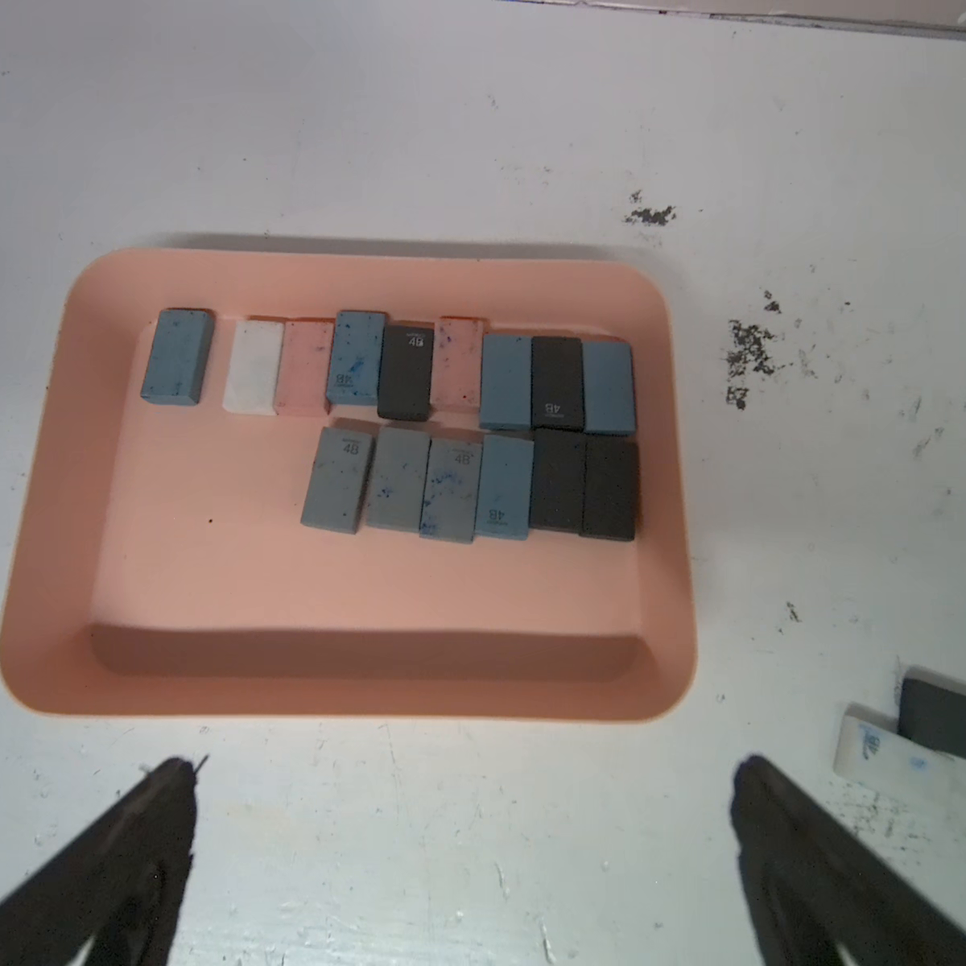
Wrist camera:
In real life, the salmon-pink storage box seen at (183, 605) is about 10.9 inches long.
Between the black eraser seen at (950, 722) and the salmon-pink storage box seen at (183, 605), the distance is 13.7 inches.
